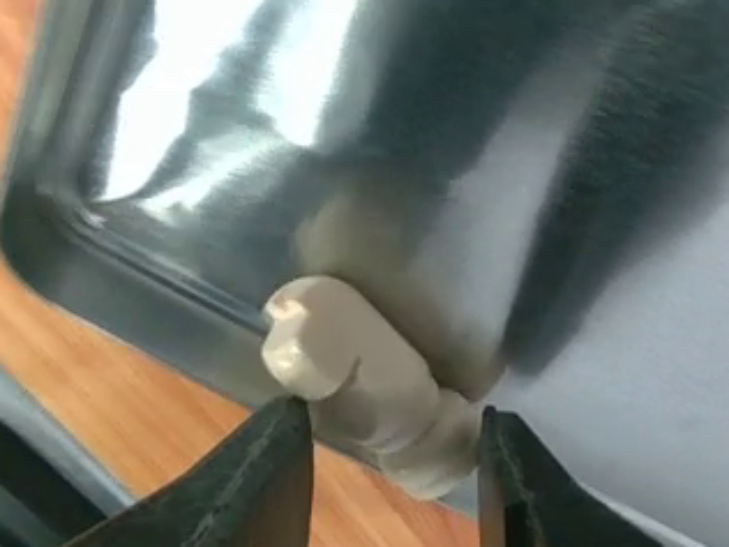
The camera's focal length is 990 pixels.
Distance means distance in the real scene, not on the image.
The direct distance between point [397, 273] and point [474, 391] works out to 3 cm.
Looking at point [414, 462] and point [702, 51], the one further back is point [414, 462].
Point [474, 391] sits 16 cm from the camera.
